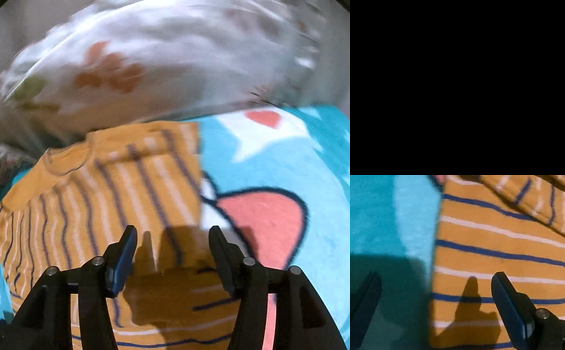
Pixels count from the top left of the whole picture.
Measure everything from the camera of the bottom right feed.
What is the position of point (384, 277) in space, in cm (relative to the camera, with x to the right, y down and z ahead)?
(-5.9, 1.4, 15.0)

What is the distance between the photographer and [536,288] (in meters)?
0.181

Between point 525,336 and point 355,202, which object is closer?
point 525,336

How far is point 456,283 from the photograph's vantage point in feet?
0.518

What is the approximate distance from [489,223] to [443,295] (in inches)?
2.98

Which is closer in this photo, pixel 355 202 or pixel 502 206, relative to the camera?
pixel 355 202

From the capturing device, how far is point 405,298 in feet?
0.505

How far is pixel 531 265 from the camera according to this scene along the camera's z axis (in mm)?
182

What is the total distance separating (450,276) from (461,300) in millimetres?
22

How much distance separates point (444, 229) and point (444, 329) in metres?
0.083

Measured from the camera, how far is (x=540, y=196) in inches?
7.15

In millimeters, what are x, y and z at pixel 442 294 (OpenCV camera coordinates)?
(-12, 26, 154)

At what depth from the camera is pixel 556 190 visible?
19.3 cm

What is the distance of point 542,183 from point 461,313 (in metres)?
0.155

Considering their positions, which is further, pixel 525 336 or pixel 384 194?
pixel 384 194

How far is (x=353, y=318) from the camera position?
73 millimetres

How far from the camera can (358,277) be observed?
0.471ft
